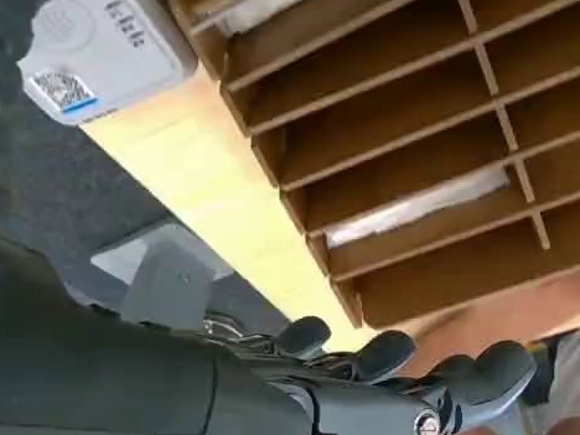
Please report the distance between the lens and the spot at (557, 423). about 67.0 centimetres
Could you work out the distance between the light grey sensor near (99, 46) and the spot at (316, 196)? about 12.4 centimetres
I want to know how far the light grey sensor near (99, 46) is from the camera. about 27.0 centimetres
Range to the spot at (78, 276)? about 169.0 centimetres
